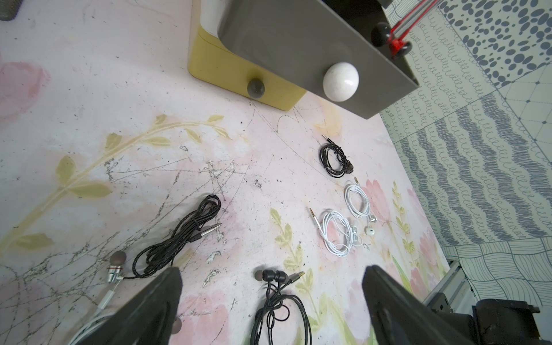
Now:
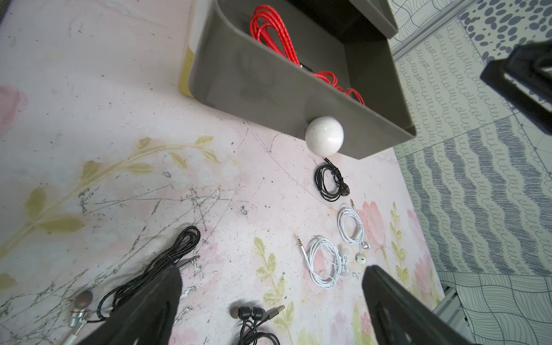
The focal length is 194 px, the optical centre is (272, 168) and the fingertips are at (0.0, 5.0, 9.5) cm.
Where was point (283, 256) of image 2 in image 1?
[297, 227]
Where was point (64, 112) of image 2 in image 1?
[85, 88]
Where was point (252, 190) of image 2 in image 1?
[264, 165]
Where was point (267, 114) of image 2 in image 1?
[290, 59]
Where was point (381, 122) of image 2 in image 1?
[390, 67]
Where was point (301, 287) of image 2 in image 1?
[317, 255]
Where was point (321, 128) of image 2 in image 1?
[339, 70]
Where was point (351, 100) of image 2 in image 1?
[364, 40]
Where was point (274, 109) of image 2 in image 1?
[297, 52]
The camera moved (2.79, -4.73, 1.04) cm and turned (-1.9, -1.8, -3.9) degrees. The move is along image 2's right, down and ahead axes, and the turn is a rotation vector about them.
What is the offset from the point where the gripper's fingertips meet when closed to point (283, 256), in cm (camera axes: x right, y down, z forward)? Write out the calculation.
Same point in image 1: (297, 227)
Lens distortion: small
With the camera's turn undone = (297, 227) rotated by (1.9, 1.8, 3.9) degrees = (299, 222)
Parallax in y = 222 - 256 = -34 px
Pixels from centre = 222 - 168 = 54 px
Depth = (focal length × move down - pixels from centre × move ahead) / parallax = (194 × (-4.73) - 54 × 1.04) / (-34) = (-917.62 - 56.16) / (-34) = -973.78 / (-34) = 28.6 cm
Right of the camera ≈ 1.6 cm
Down from the camera ≈ 12.3 cm
From the fingertips = (right, down, depth) - fingertips = (1.6, 12.3, 28.6) - (0.0, 5.0, 9.5) = (1.6, 7.3, 19.1) cm
Would closing now pinch that exact spot? no
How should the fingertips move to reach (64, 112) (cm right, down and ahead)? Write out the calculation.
Same point in image 1: (85, 88)
Lens distortion: small
With the camera's turn undone = (85, 88) rotated by (1.9, 1.8, 3.9) degrees = (100, 71)
Parallax in y = 71 - 112 = -41 px
Pixels from centre = 71 - 168 = -97 px
Depth = (focal length × move down - pixels from centre × move ahead) / parallax = (194 × (-4.73) - (-97) × 1.04) / (-41) = (-917.62 - (-100.88)) / (-41) = -816.74 / (-41) = 19.9 cm
Right of the camera ≈ -21.4 cm
Down from the camera ≈ -5.4 cm
From the fingertips = (right, down, depth) - fingertips = (-21.4, -5.4, 19.9) - (0.0, 5.0, 9.5) = (-21.4, -10.4, 10.4) cm
Would closing now pinch that exact spot? no
